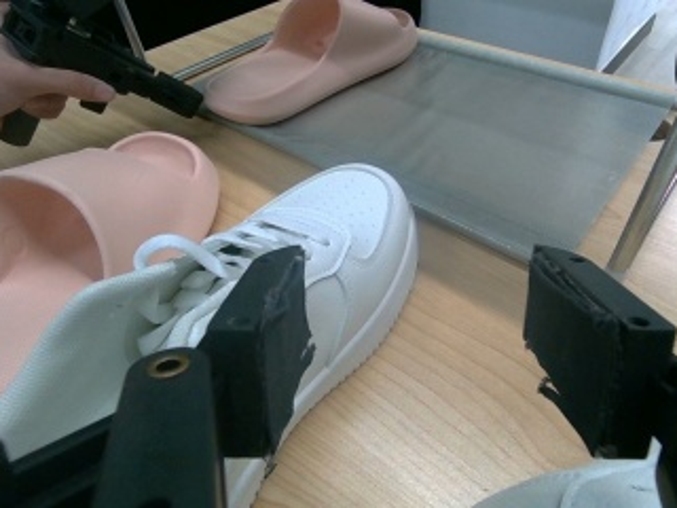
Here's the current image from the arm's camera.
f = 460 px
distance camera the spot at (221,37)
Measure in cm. Estimated at 60.3 centimeters.
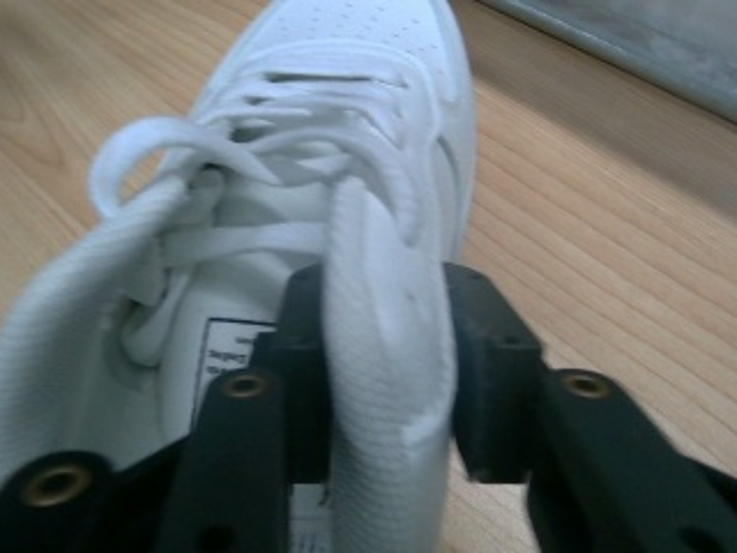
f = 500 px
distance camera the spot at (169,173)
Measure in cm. Estimated at 10.6 centimeters.
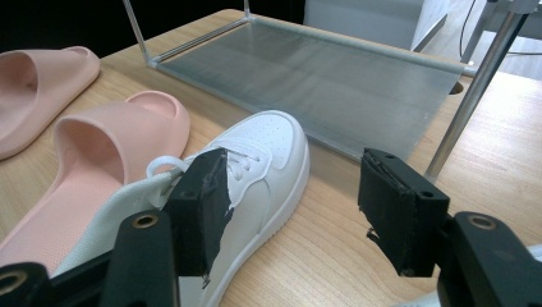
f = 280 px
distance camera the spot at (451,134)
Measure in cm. Estimated at 21.8 centimeters.
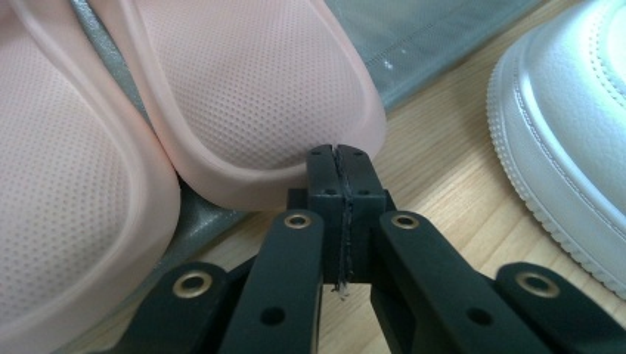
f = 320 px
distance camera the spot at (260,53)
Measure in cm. Estimated at 13.2 centimeters.
